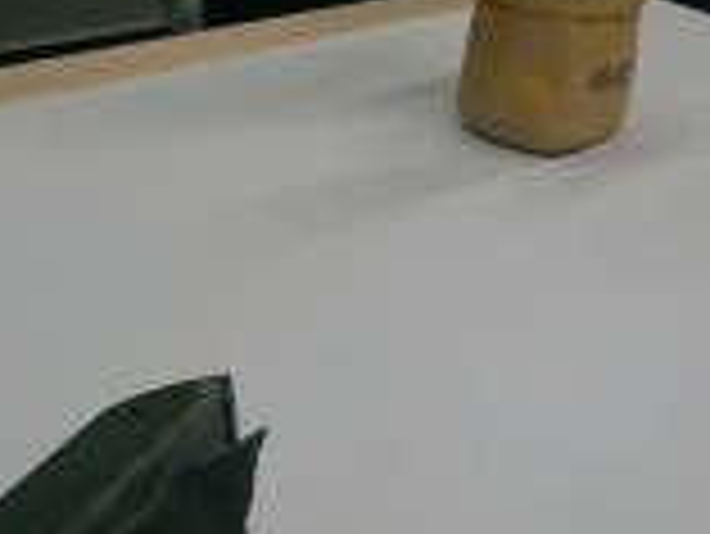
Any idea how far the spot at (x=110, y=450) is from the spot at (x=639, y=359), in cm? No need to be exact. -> 24 centimeters
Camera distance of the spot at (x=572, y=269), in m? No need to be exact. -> 0.34 meters
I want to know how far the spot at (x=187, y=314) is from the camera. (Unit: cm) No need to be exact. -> 31 centimeters
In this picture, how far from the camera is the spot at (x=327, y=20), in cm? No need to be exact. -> 65 centimeters
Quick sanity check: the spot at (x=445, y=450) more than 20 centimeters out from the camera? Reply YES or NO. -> YES
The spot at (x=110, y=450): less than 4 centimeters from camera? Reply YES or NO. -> NO
